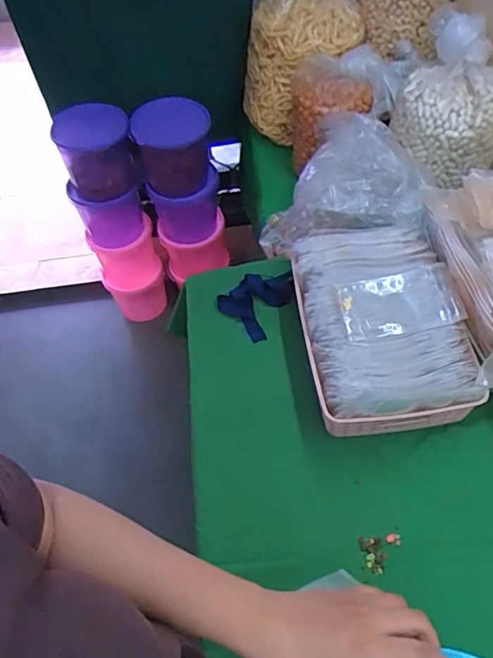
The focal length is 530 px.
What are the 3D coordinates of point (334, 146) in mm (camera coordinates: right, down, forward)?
(176, -364, 1056)

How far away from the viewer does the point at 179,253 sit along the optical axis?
1829mm

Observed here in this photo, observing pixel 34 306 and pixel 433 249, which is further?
pixel 34 306

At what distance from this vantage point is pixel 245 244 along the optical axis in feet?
6.159

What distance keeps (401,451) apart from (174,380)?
98.9 cm

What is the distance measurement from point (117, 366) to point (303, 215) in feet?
3.155

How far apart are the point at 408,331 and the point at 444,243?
163mm

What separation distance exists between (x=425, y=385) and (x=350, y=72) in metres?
0.851

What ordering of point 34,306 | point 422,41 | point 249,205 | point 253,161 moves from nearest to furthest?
point 422,41 < point 253,161 < point 249,205 < point 34,306

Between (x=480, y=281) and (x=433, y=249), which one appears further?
(x=433, y=249)

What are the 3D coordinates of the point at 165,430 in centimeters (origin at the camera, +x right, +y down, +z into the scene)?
(-24.5, 30.7, 159.6)

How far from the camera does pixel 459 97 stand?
1035 mm

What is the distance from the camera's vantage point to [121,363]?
1.757 m

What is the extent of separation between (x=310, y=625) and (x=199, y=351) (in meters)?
0.541

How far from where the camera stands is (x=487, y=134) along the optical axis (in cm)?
102.3

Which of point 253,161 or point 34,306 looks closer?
point 253,161

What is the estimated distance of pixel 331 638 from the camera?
0.395 meters

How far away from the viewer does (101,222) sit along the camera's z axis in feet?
5.126

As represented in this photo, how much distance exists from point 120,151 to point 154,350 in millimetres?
633

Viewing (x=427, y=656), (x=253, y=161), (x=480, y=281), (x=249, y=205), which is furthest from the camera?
(x=249, y=205)

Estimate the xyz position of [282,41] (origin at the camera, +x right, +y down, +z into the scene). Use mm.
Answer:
(85, -673, 1240)

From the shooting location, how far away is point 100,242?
5.349ft

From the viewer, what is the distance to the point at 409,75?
3.645 ft
